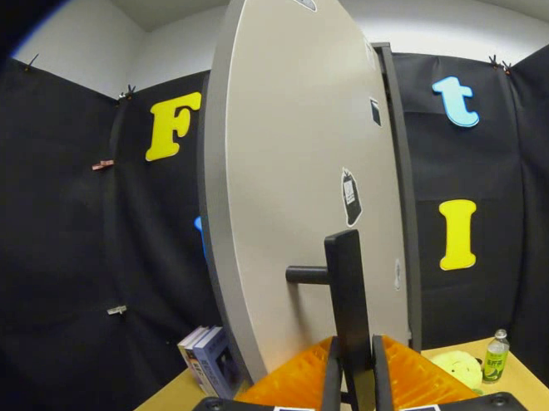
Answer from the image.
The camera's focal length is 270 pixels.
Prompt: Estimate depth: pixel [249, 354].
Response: Maybe 11.8 cm.

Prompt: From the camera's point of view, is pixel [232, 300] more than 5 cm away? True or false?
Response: true

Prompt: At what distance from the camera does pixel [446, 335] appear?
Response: Maybe 88.3 cm.

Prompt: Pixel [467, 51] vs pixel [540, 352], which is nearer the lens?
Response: Pixel [540, 352].

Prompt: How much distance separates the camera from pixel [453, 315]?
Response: The camera is 87.9 cm from pixel [453, 315].

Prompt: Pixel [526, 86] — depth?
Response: That's 68.4 cm.

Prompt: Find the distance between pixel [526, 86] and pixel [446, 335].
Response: It comes to 135.4 cm.

